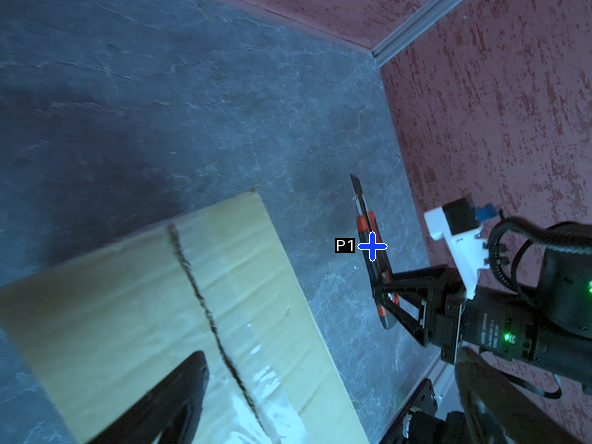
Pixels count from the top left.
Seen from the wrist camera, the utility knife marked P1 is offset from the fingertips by 53 mm to the right.
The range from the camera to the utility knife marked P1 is 306 mm.
